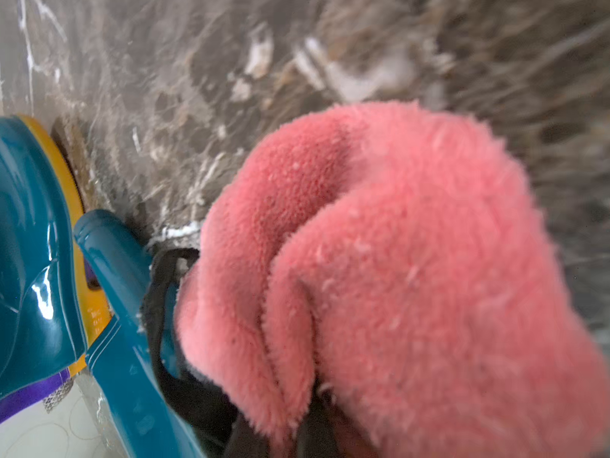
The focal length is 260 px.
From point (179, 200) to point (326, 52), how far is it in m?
0.111

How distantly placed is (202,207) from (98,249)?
91mm

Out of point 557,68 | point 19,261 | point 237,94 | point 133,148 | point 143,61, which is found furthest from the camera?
point 19,261

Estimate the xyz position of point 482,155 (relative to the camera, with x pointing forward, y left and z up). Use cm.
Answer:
(6.8, -4.4, 1.7)

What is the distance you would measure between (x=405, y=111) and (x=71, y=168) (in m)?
0.304

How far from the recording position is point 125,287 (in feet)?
0.509

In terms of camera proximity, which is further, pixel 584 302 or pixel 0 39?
pixel 0 39

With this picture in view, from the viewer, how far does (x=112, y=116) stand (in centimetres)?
16.6

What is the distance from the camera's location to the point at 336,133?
77mm

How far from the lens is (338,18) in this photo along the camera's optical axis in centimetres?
7.9

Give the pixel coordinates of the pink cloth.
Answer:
[395, 277]

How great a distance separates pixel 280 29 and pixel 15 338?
333 millimetres

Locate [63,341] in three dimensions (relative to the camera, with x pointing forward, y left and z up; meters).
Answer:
(0.242, 0.249, -0.107)

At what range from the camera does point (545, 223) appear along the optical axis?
67mm

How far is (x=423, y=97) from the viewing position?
73 mm

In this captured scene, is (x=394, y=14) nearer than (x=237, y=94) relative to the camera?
Yes

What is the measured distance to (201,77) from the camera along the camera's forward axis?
0.113m

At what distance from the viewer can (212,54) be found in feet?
0.352
